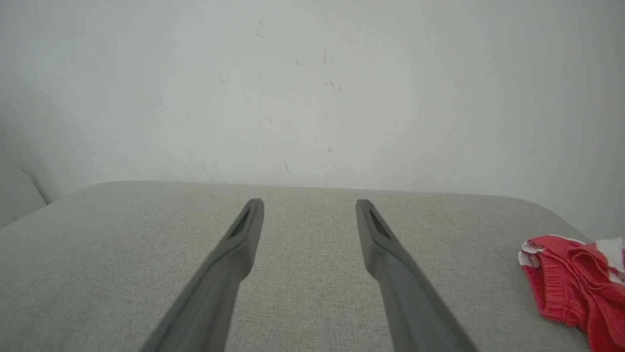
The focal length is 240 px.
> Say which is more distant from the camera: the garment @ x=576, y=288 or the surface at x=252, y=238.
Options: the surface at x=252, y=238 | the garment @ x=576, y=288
the garment @ x=576, y=288
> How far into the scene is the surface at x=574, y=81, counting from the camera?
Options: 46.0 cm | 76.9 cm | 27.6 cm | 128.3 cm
46.0 cm
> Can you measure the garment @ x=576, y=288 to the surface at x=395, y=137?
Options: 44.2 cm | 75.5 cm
44.2 cm
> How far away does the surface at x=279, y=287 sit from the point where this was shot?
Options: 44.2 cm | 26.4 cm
26.4 cm
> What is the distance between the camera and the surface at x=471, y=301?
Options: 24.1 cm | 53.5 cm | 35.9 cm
24.1 cm
